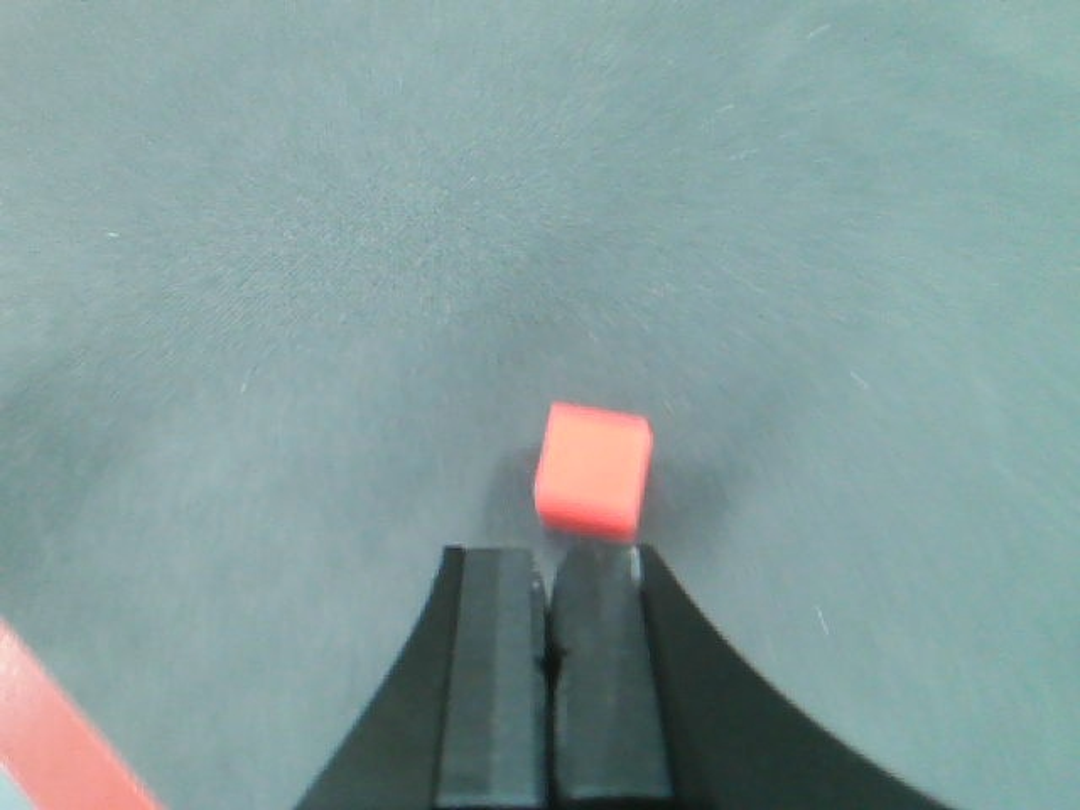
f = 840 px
Query: Estimate the magnetic block near (598, 451)'s real width, not how big it looks in the image.
Result: Approximately 3.6 centimeters.
